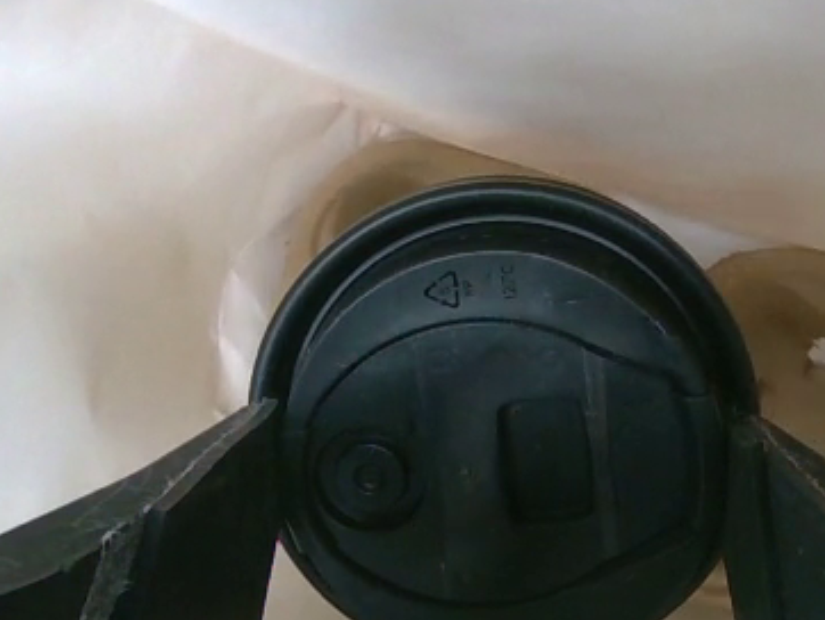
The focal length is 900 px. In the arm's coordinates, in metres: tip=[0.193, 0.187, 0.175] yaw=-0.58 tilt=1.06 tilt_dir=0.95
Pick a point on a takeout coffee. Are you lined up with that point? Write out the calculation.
Takeout coffee: at (500, 459)
Where the gripper would land if lowered straight down: (508, 439)
Gap right in the picture ≈ -0.001 m
Gap up in the picture ≈ -0.003 m
Picture right, in the arm's axes = (cos(yaw), sin(yaw)) = (cos(-0.58), sin(-0.58)) = (0.836, -0.548)
Picture up, in the arm's axes = (-sin(yaw), cos(yaw)) = (0.548, 0.836)
Move = gap right × picture right + gap up × picture up = -0.001 × (0.836, -0.548) + (-0.003) × (0.548, 0.836) = (-0.002, -0.002) m
New position = tip + move = (0.193, 0.187) + (-0.002, -0.002) = (0.191, 0.185) m
Distance to move = √((-0.002)² + (-0.002)²) = 0.003 m
Lined up (within 0.02 m)? 0.003 < 0.02, so yes
